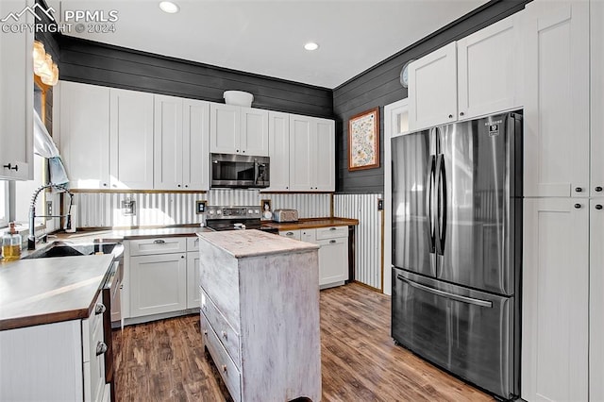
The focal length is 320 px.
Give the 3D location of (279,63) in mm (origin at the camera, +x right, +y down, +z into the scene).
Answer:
(-274, -1697, 3984)

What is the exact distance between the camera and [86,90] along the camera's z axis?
10.3ft

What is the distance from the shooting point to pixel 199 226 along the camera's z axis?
149 inches

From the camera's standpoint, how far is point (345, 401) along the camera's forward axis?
1.97 meters

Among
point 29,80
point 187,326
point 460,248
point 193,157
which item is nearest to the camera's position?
point 29,80

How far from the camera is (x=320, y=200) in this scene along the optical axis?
16.0 ft

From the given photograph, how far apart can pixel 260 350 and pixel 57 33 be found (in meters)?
3.52

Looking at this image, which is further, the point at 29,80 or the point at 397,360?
the point at 397,360

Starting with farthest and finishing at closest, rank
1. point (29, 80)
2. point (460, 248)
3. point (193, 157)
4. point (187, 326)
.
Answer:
point (193, 157)
point (187, 326)
point (460, 248)
point (29, 80)

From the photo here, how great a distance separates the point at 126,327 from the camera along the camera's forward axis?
10.0ft

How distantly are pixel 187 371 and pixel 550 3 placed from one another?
3237 mm

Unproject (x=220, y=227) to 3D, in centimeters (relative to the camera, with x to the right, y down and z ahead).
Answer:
(-91, 30, 359)

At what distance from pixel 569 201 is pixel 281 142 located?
10.2 ft

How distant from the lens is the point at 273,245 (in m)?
1.91

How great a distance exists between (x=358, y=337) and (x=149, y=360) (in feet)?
5.57

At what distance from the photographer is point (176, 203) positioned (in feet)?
12.5

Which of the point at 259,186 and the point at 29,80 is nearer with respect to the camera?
the point at 29,80

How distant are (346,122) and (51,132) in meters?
3.47

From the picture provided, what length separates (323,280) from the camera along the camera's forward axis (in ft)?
13.6

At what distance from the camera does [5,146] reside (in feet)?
4.48

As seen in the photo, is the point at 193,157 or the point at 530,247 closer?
the point at 530,247

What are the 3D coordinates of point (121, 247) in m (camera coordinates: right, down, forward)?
(-1.29, 0.33, 2.29)

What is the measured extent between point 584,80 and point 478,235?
974mm
